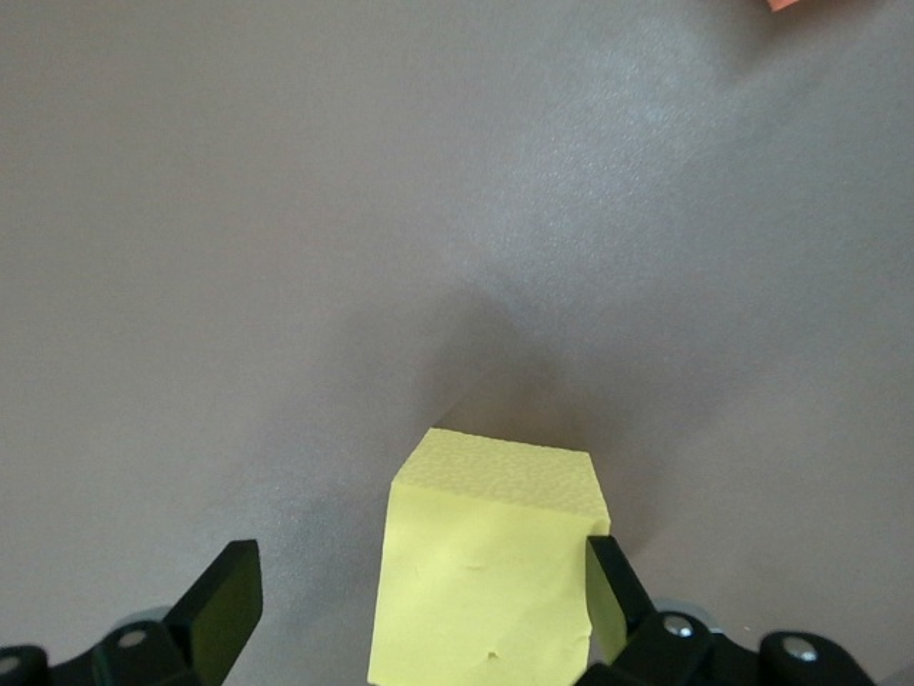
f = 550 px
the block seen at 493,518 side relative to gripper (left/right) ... right
